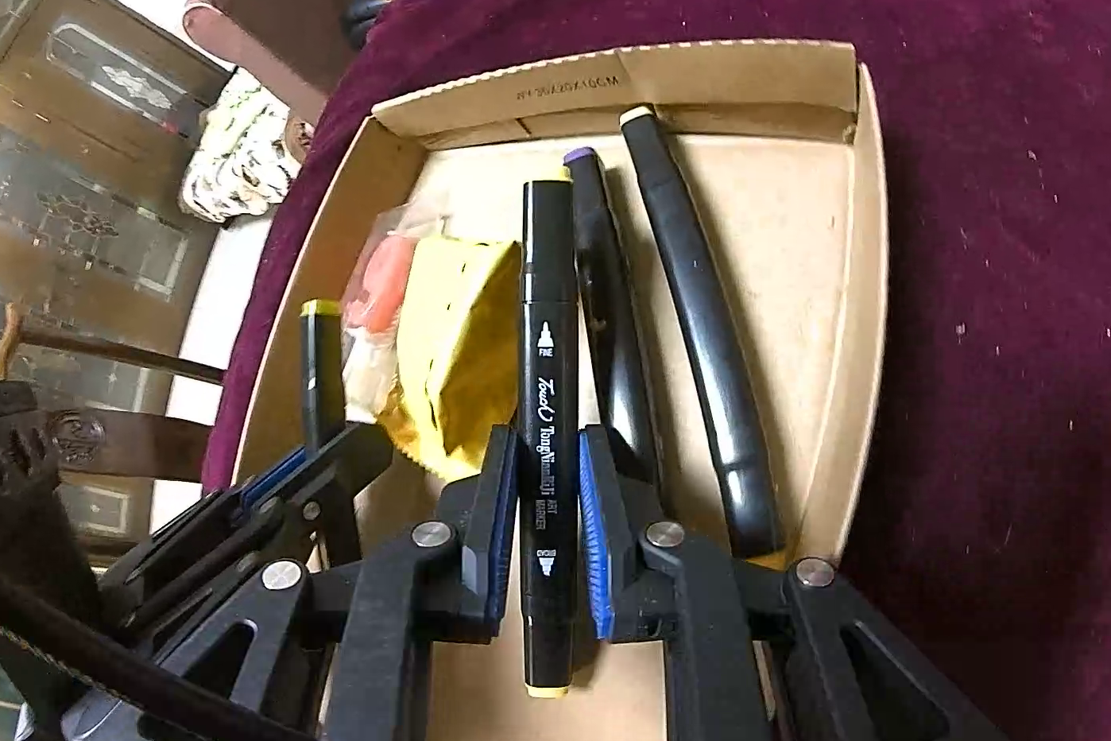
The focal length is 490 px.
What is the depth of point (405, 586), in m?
0.07
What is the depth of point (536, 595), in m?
0.11
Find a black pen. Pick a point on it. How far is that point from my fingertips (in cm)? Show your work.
Where the fingertips would meet: at (547, 454), depth ≈ 12.9 cm
Black pen: at (548, 282), depth ≈ 12.1 cm
Forward = object depth − fingertip depth = 12.1 − 12.9 = -0.8 cm
Right of the fingertips ≈ 0.0 cm
Down from the fingertips ≈ -4.6 cm
Straight-line distance = √(forward² + right² + down²) = √((-0.8)² + 0.0² + (-4.6)²) = 4.7 cm
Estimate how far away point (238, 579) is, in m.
0.09
